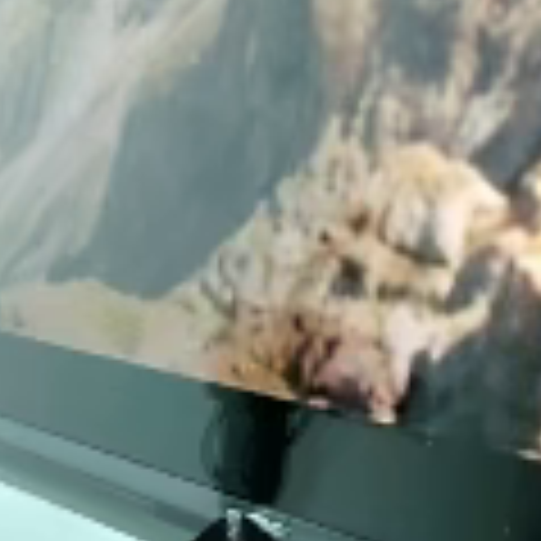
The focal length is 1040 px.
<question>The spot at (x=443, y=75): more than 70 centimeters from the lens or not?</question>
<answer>no</answer>
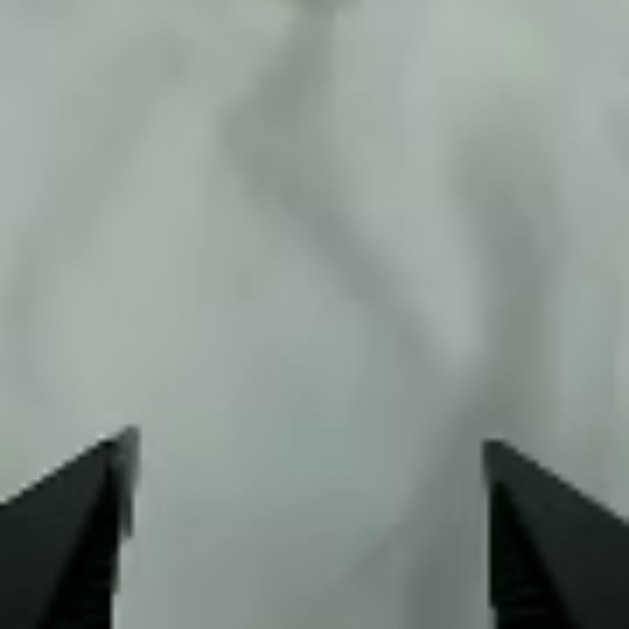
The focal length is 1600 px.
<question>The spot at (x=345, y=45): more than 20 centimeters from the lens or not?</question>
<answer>yes</answer>
